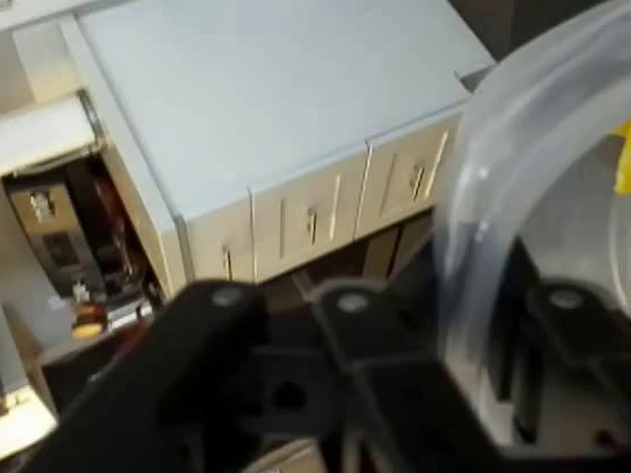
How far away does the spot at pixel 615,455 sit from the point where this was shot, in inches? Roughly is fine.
4 in
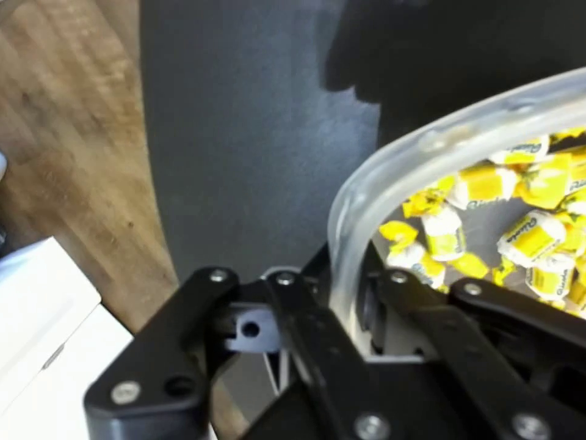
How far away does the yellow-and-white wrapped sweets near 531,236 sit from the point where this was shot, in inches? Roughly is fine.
9 in
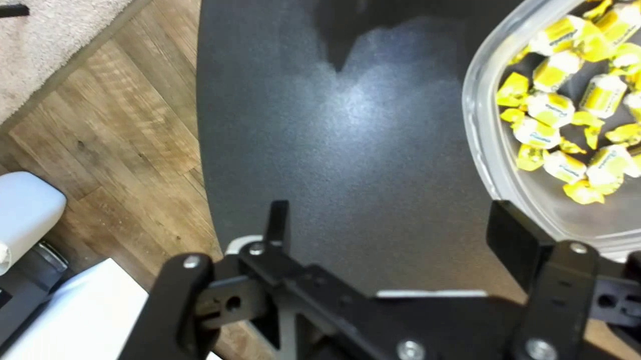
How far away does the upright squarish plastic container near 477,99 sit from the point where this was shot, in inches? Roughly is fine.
8 in
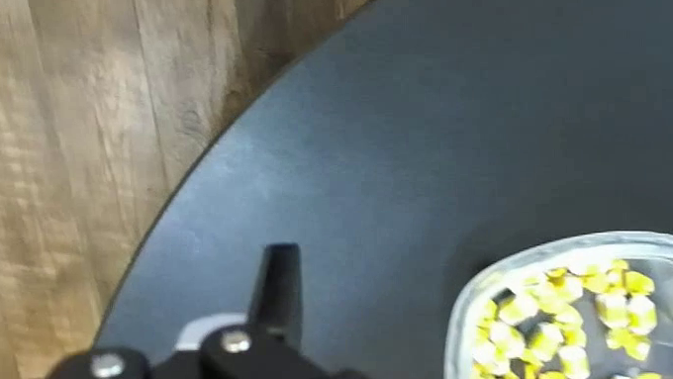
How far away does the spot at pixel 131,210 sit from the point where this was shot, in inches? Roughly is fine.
50 in
